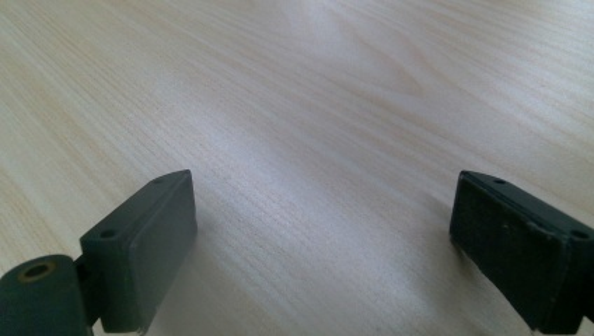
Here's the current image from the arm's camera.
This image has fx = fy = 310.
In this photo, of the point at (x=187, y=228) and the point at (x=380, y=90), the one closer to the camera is the point at (x=187, y=228).
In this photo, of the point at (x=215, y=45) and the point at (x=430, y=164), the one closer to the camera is the point at (x=430, y=164).
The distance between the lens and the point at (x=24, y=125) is 4.8in.
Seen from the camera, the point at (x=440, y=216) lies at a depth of 4.1in.
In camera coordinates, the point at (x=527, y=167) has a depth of 4.4in.
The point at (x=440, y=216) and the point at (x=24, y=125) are 6.5in apart.
